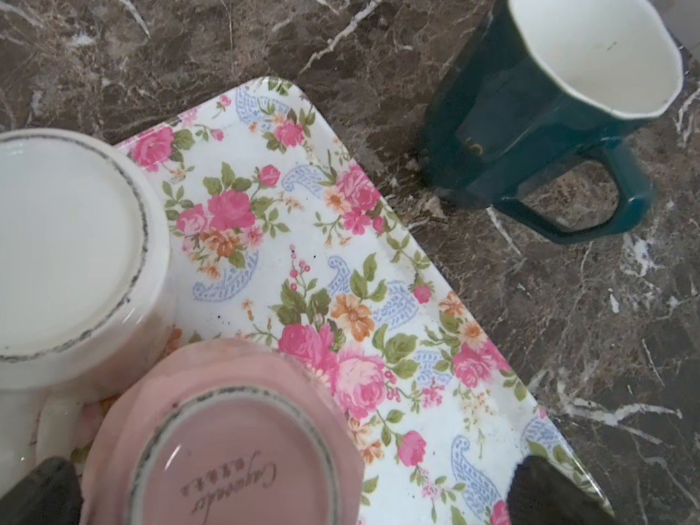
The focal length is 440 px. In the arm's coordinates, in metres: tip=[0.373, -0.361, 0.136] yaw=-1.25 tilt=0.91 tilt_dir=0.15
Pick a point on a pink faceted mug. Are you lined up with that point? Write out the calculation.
Pink faceted mug: pixel (222, 480)
Going straight down, the gripper lands at: (281, 486)
Gap right in the image ≈ -0.013 m
Gap up in the image ≈ 0.001 m
Image right, in the arm's axes = (cos(yaw), sin(yaw)) = (cos(-1.25), sin(-1.25)) = (0.315, -0.949)
Image up, in the arm's axes = (-sin(yaw), cos(yaw)) = (0.949, 0.315)
Move = gap right × image right + gap up × image up = -0.013 × (0.315, -0.949) + 0.001 × (0.949, 0.315) = (-0.003, 0.013) m
New position = tip + move = (0.373, -0.361) + (-0.003, 0.013) = (0.370, -0.348) m
Distance to move = √((-0.003)² + 0.013²) = 0.013 m
Lined up (within 0.02 m)? 0.013 < 0.02, so yes
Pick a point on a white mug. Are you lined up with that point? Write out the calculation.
White mug: pixel (29, 300)
Going straight down, the gripper lands at: (281, 486)
Gap right in the image ≈ -0.071 m
Gap up in the image ≈ 0.045 m
Image right, in the arm's axes = (cos(yaw), sin(yaw)) = (cos(-1.25), sin(-1.25)) = (0.315, -0.949)
Image up, in the arm's axes = (-sin(yaw), cos(yaw)) = (0.949, 0.315)
Move = gap right × image right + gap up × image up = -0.071 × (0.315, -0.949) + 0.045 × (0.949, 0.315) = (0.020, 0.082) m
New position = tip + move = (0.373, -0.361) + (0.020, 0.082) = (0.393, -0.279) m
Distance to move = √(0.020² + 0.082²) = 0.084 m
Lined up (within 0.02 m)? 0.084 ≥ 0.02, so no
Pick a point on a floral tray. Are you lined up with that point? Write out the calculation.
Floral tray: pixel (300, 267)
Going straight down, the gripper lands at: (281, 486)
Gap right in the image ≈ 0.032 m
Gap up in the image ≈ 0.090 m
Image right, in the arm's axes = (cos(yaw), sin(yaw)) = (cos(-1.25), sin(-1.25)) = (0.315, -0.949)
Image up, in the arm's axes = (-sin(yaw), cos(yaw)) = (0.949, 0.315)
Move = gap right × image right + gap up × image up = 0.032 × (0.315, -0.949) + 0.090 × (0.949, 0.315) = (0.095, -0.002) m
New position = tip + move = (0.373, -0.361) + (0.095, -0.002) = (0.468, -0.363) m
Distance to move = √(0.095² + (-0.002)²) = 0.095 m
Lined up (within 0.02 m)? 0.095 ≥ 0.02, so no
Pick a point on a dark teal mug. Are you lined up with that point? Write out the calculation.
Dark teal mug: pixel (571, 34)
Going straight down, the gripper lands at: (281, 486)
Gap right in the image ≈ 0.144 m
Gap up in the image ≈ 0.176 m
Image right, in the arm's axes = (cos(yaw), sin(yaw)) = (cos(-1.25), sin(-1.25)) = (0.315, -0.949)
Image up, in the arm's axes = (-sin(yaw), cos(yaw)) = (0.949, 0.315)
Move = gap right × image right + gap up × image up = 0.144 × (0.315, -0.949) + 0.176 × (0.949, 0.315) = (0.212, -0.081) m
New position = tip + move = (0.373, -0.361) + (0.212, -0.081) = (0.585, -0.442) m
Distance to move = √(0.212² + (-0.081)²) = 0.227 m
Lined up (within 0.02 m)? 0.227 ≥ 0.02, so no
